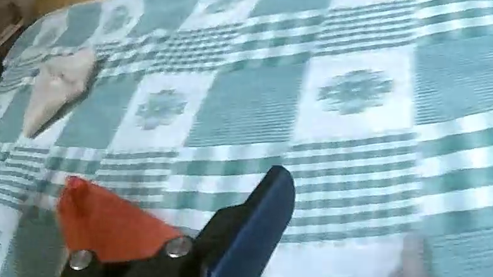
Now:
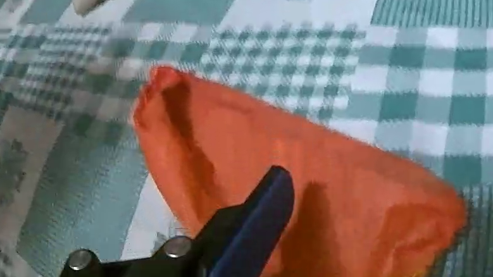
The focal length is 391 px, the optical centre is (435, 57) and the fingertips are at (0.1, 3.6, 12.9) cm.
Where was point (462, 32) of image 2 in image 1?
[232, 148]
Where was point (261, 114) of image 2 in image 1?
[122, 206]
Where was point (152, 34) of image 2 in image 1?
[71, 154]
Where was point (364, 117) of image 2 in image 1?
[169, 207]
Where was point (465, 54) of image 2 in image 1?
[230, 164]
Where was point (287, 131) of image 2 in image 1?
[131, 216]
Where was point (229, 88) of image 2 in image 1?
[108, 190]
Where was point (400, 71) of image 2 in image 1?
[191, 177]
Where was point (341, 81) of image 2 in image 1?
[161, 185]
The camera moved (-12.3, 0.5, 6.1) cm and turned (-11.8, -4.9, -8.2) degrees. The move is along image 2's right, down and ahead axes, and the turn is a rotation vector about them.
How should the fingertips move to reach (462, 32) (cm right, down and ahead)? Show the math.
Match in image 1: (232, 148)
Lens distortion: too large to triangulate
Depth by eye ≈ 17.3 cm
Right of the camera = (x - centre x) · depth / focal length = (462 - 435) · 17.3 / 391 = 1.2 cm
Down from the camera = (y - centre y) · depth / focal length = (32 - 57) · 17.3 / 391 = -1.1 cm
From the fingertips = (right, down, depth) - fingertips = (1.2, -1.1, 17.3) - (0.1, 3.6, 12.9) = (1.1, -4.7, 4.4) cm
Between the fingers? no
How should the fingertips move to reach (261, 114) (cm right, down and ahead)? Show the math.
Match in image 1: (122, 206)
Lens distortion: too large to triangulate
Depth by eye ≈ 14.0 cm
Right of the camera ≈ -6.8 cm
Down from the camera ≈ 2.2 cm
From the fingertips = (right, down, depth) - fingertips = (-6.8, 2.2, 14.0) - (0.1, 3.6, 12.9) = (-6.9, -1.4, 1.1) cm
Between the fingers? no
